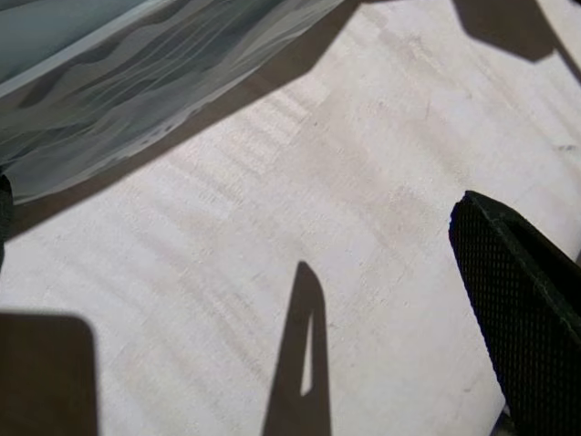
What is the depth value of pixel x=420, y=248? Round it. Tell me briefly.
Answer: 22 cm from the camera.
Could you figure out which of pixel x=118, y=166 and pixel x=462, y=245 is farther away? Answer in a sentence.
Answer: Pixel x=118, y=166 is the more distant one.
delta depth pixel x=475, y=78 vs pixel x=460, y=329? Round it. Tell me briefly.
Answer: By about 4 cm.
